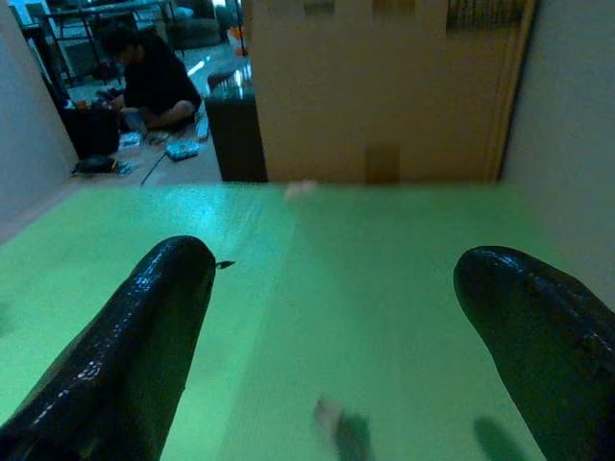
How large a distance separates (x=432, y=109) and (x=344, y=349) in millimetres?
322

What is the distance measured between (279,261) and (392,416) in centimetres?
17.9

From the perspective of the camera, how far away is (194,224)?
0.448 metres

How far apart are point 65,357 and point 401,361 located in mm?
233

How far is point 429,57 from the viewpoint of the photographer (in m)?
0.437

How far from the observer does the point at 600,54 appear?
1.000 ft

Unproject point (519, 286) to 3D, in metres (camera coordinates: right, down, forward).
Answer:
(0.042, 0.012, 0.079)

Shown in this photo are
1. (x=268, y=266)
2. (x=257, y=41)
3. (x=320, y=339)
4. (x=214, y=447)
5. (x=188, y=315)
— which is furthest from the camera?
(x=257, y=41)

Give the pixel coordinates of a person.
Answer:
(153, 82)

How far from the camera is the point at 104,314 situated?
0.217ft

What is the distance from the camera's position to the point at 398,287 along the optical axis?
0.323m

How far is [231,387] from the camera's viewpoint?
10.13 inches

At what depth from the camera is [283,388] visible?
0.252 metres

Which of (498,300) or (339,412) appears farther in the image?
(339,412)

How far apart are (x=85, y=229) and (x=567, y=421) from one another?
504 mm

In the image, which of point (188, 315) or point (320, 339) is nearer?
point (188, 315)

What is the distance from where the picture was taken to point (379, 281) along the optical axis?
33.2 cm

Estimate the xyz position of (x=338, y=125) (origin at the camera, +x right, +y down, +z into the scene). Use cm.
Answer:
(3.7, -13.0, 49.4)
